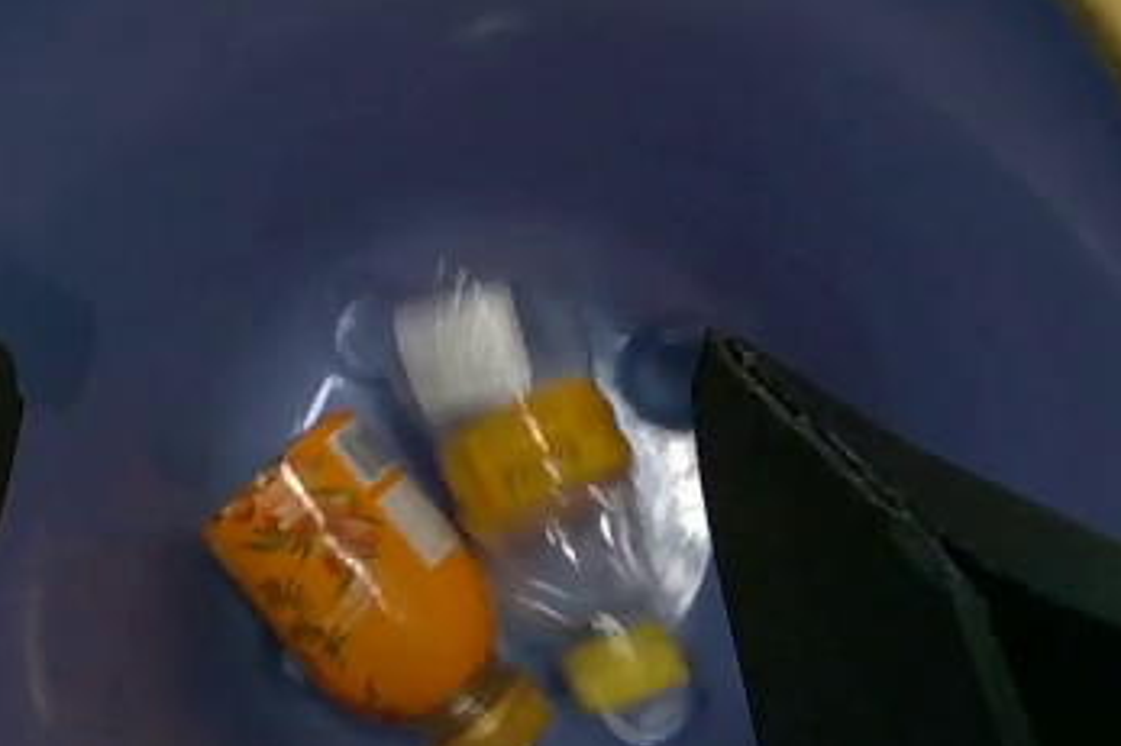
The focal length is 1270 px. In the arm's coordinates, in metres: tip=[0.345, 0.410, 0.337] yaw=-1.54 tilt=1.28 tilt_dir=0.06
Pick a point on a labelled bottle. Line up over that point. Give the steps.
Labelled bottle: at (531, 447)
Where the gripper would land: (463, 584)
Gap right in the image ≈ 0.020 m
Gap up in the image ≈ 0.036 m
Image right, in the arm's axes = (cos(yaw), sin(yaw)) = (cos(-1.54), sin(-1.54)) = (0.031, -1.000)
Image up, in the arm's axes = (-sin(yaw), cos(yaw)) = (1.000, 0.031)
Move = gap right · image right + gap up · image up = 0.020 · (0.031, -1.000) + 0.036 · (1.000, 0.031) = (0.037, -0.019) m
Target = tip + move = (0.345, 0.410) + (0.037, -0.019) = (0.382, 0.391) m
Distance to move = √(0.037² + (-0.019)²) = 0.042 m
Already lined up (within 0.02 m)? 0.042 ≥ 0.02, so no
